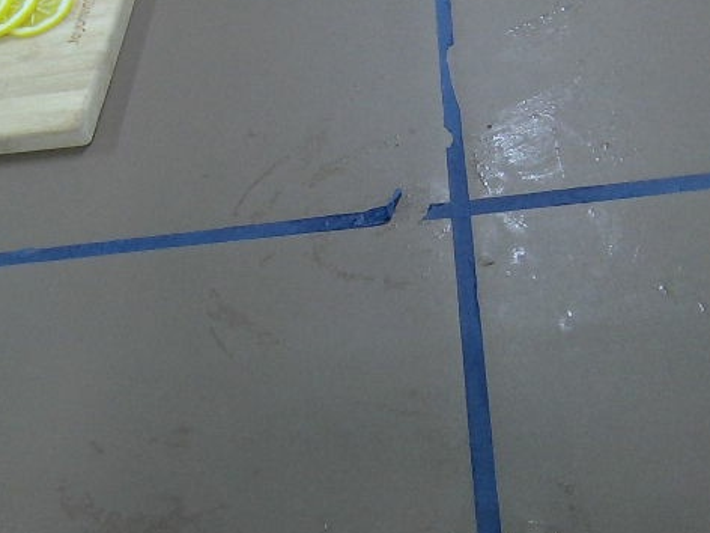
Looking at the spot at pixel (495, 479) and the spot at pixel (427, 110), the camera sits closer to the spot at pixel (495, 479).
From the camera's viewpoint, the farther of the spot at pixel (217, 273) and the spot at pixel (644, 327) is the spot at pixel (217, 273).
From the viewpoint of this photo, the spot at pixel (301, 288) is 37.6cm away.
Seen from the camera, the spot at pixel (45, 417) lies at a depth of 36.0cm.
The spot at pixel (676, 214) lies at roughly 36.1cm from the camera.
